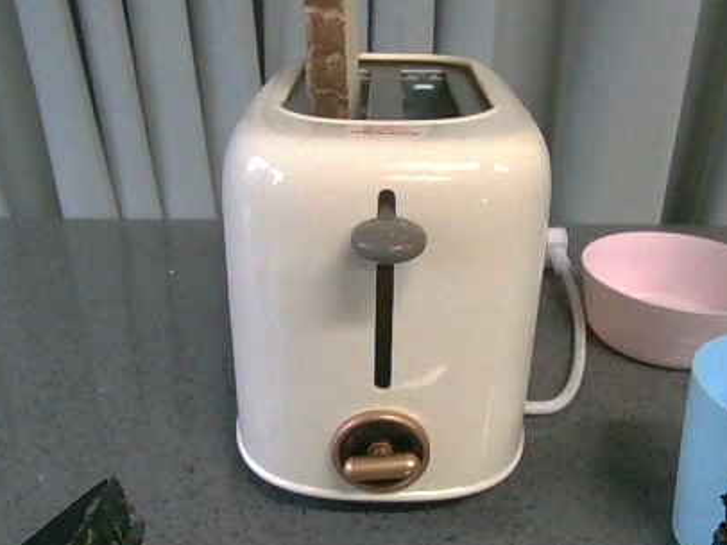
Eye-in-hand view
Only counting the approach direction, the pink bowl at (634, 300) is forward of the fingertip plane by 280 millimetres.
With respect to the gripper tips, the lateral displacement of the pink bowl is 151 millimetres to the right.
The approach depth from the fingertips to the toaster is about 142 millimetres.
